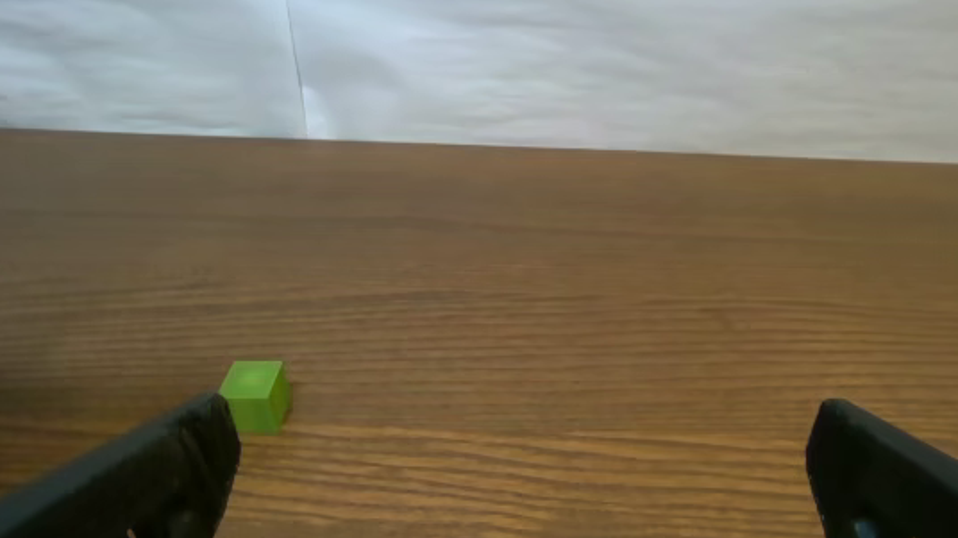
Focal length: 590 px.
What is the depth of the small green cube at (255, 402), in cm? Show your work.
Physical size ~ 3.6 cm
Edges: (255, 361), (255, 431)
Size in pixels = 431 - 361 = 70 px
Distance from the camera = focal length * physical size / size in pixels = 590 * 3.6 / 70 = 30.3 cm
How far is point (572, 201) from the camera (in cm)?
53.4
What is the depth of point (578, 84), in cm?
59.7
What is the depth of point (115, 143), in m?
0.607
